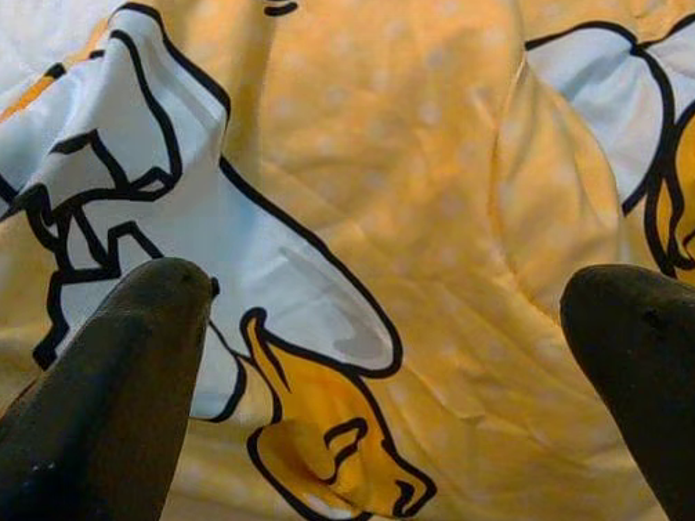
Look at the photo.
[request] I'd like the distance from the camera to the spot at pixel x=645, y=0. (in meters) Reply in plain English.
[reply] It's about 0.281 m away.
[request] Could you estimate how far the spot at pixel x=167, y=100 is from the camera in meters? Reply in plain English.
[reply] The spot at pixel x=167, y=100 sits about 0.237 m away.
[request] I need to know: is the spot at pixel x=451, y=270 over 0.14 m from the camera? (Y/N)
[reply] Y
[request] How far does the camera sit from the spot at pixel x=429, y=109 in meters? Reply in plain English.
[reply] Estimated at 0.243 m.
[request] how far between the spot at pixel x=451, y=270 and the spot at pixel x=354, y=118
(in meters) Reply in plain English.
[reply] roughly 0.081 m
